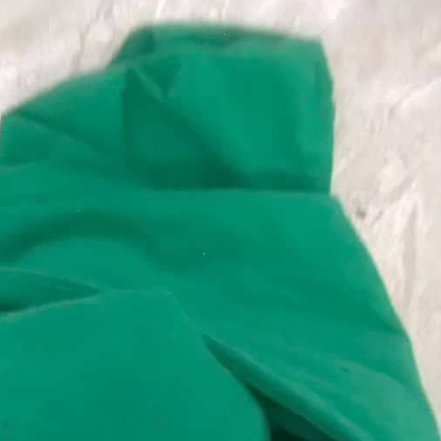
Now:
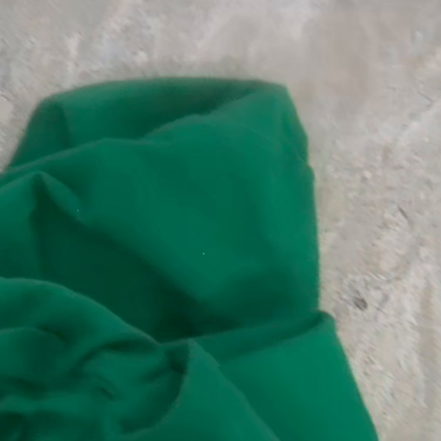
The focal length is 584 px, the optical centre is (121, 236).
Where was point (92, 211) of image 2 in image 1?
[170, 96]
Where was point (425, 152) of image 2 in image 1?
[422, 114]
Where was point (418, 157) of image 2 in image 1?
[416, 117]
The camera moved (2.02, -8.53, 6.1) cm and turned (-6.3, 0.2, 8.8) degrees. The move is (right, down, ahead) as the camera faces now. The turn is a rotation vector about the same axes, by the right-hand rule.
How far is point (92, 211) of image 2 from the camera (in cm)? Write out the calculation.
In image 1: (170, 96)
Lens distortion: small, but non-square pixels can throw off triangulation
Depth ~ 20.3 cm
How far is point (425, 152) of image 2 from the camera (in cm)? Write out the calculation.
In image 1: (422, 114)
Lens distortion: small, but non-square pixels can throw off triangulation
Depth ~ 23.9 cm
